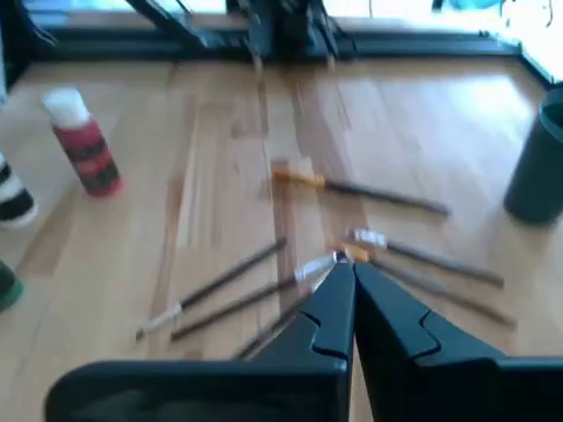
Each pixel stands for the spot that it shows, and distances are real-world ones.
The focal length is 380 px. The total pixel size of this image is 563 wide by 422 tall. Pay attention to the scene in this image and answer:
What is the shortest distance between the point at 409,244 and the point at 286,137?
19.2cm

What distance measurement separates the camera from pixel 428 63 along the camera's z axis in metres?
0.57

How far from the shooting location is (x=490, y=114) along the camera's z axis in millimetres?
477

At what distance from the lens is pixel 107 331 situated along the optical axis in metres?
0.29

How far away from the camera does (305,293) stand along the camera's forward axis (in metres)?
0.31

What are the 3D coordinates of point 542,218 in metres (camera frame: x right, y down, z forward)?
(0.248, 0.007, 0.336)

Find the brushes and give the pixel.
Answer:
(340, 256)

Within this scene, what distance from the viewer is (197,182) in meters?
0.40

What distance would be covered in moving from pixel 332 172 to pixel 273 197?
0.235ft

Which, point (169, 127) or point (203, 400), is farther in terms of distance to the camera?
point (169, 127)

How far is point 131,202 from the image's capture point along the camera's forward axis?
1.246ft

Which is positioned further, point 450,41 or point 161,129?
point 450,41

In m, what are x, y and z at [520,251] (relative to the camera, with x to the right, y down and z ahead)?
(0.223, 0.038, 0.331)

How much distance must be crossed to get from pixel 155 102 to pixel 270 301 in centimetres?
31.6

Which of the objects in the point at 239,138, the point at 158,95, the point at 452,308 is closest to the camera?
the point at 452,308

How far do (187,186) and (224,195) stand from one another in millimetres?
40

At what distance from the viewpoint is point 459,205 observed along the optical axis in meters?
0.37

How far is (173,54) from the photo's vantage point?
554 mm
